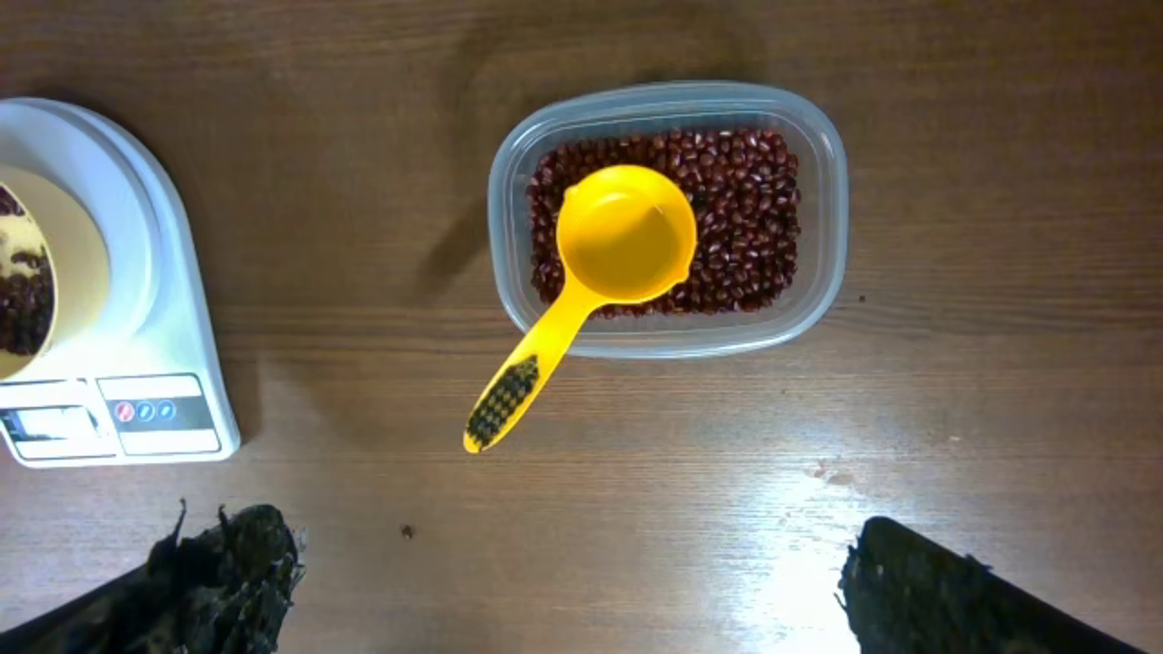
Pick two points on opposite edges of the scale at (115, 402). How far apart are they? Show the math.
Actual size ≈ 21.1 cm
Opposite edges: (119, 128), (119, 464)
Size in pixels = 464 - 128 = 336 px
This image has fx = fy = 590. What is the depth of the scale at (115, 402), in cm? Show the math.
Distance from the camera = focal length · actual size / size in pixels = 590 · 21.1 / 336 = 37.1 cm
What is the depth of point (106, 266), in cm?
32.1
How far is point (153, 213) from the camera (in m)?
0.328
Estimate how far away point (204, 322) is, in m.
0.354
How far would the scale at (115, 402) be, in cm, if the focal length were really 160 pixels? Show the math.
Distance from the camera = focal length · actual size / size in pixels = 160 · 21.1 / 336 = 10.0 cm
